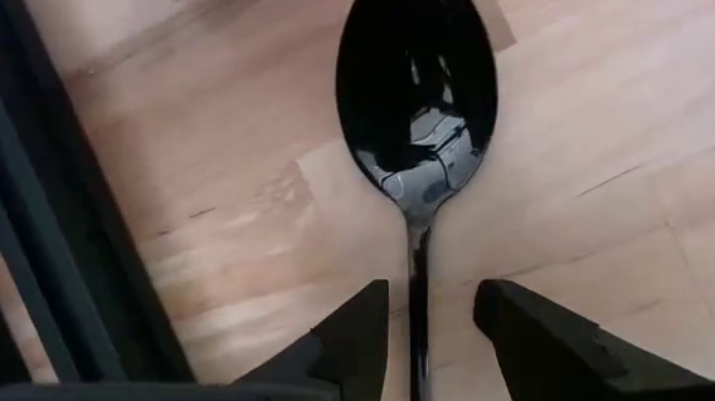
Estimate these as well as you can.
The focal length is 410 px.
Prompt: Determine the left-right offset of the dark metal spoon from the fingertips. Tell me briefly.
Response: That's 7 mm to the left.

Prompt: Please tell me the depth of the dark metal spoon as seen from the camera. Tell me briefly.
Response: Estimated at 104 mm.

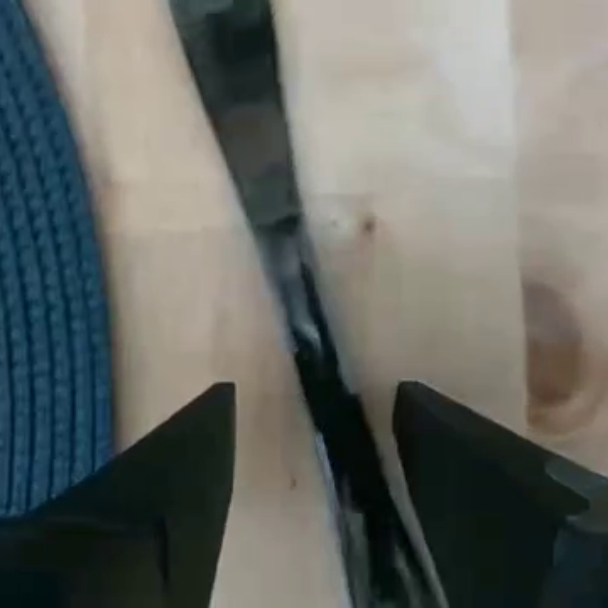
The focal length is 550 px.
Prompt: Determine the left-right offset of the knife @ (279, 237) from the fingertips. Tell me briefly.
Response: That's 7 mm to the left.

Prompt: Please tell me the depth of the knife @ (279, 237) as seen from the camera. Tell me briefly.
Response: Estimated at 111 mm.

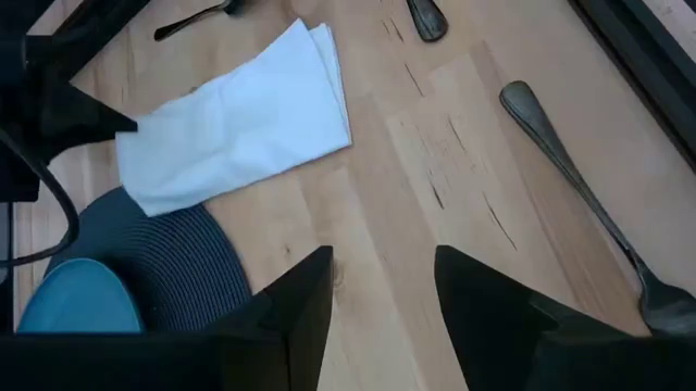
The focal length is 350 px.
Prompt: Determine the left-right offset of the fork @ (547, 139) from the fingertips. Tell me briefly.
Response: That's 111 mm to the right.

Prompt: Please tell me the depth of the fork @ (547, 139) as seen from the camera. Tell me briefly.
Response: Estimated at 216 mm.

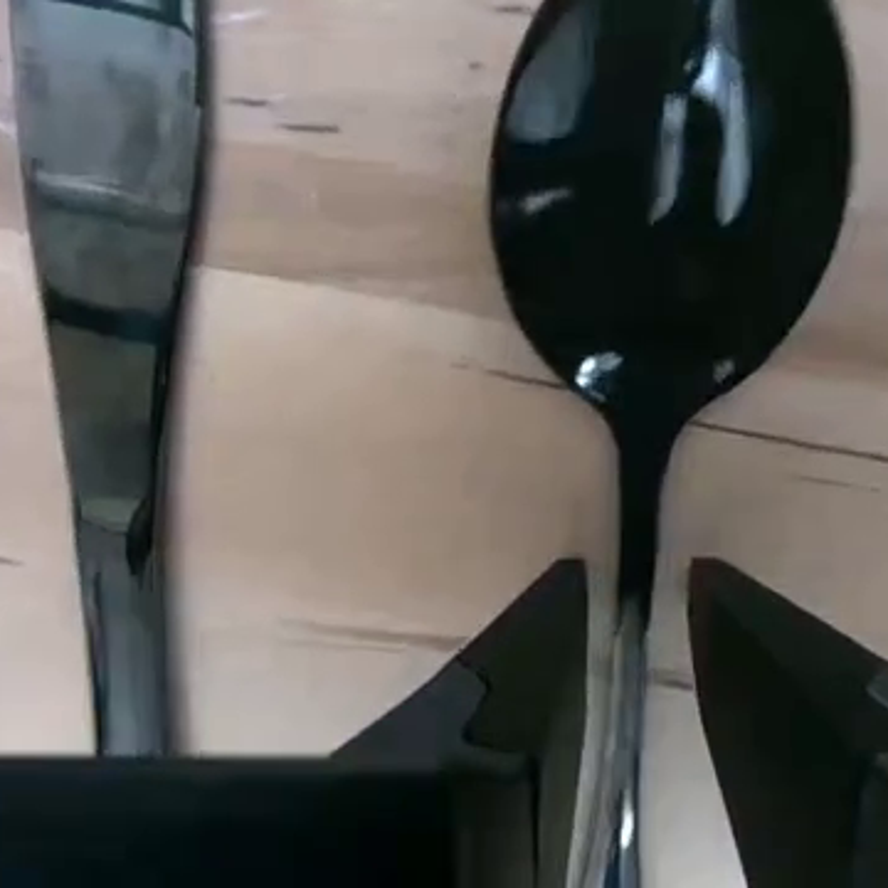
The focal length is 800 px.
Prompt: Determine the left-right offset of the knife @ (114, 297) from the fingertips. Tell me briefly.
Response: That's 65 mm to the left.

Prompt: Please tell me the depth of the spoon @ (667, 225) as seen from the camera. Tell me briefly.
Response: Estimated at 92 mm.

